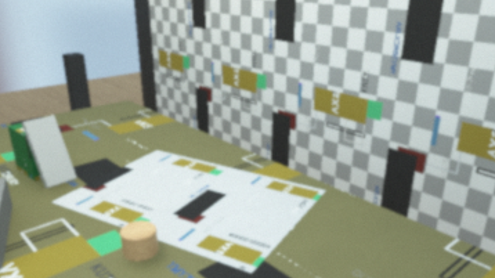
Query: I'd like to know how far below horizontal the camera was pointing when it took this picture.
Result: 20°.
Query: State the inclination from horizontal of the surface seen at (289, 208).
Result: 0°.
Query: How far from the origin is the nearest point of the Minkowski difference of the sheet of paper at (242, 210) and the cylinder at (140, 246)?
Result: 0.8 centimeters.
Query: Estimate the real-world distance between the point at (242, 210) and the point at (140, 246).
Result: 15.0 centimeters.
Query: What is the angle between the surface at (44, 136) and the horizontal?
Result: 65°.
